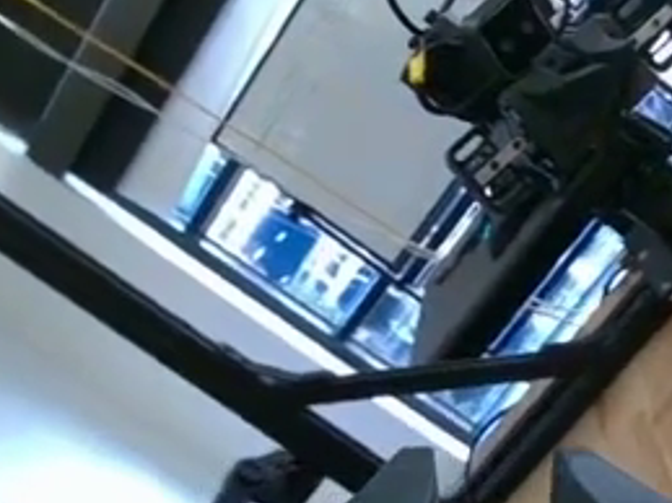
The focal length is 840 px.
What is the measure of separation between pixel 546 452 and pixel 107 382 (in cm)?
297.1

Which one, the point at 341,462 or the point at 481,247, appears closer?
the point at 341,462

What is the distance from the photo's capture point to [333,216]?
11.807ft

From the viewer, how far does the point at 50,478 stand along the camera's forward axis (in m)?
2.853

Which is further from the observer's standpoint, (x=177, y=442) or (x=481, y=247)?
(x=177, y=442)

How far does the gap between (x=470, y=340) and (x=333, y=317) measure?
2.533m

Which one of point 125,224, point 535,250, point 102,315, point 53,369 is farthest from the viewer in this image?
point 125,224

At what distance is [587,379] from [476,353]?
1.642ft

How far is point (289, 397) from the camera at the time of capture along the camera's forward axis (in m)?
0.774

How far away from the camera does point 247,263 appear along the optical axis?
12.344ft

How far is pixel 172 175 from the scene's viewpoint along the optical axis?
373.2 centimetres

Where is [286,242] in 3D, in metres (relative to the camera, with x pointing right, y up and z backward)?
(-0.204, 0.032, -3.718)

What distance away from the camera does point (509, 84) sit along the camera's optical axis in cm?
56.8

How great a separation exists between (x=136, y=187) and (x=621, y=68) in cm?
344.2

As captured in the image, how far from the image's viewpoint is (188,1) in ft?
11.883

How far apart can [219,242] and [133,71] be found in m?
0.784

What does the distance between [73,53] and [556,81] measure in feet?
11.446

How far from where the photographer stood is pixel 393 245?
3585 millimetres

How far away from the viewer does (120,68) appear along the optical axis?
3699 millimetres

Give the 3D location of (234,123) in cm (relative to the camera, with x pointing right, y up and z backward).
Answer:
(-40.4, 51.8, -358.4)

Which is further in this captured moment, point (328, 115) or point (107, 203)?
point (107, 203)

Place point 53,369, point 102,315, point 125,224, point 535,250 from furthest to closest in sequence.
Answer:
point 125,224 > point 53,369 > point 535,250 > point 102,315

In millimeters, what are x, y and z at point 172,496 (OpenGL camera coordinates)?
(-617, -934, -3198)
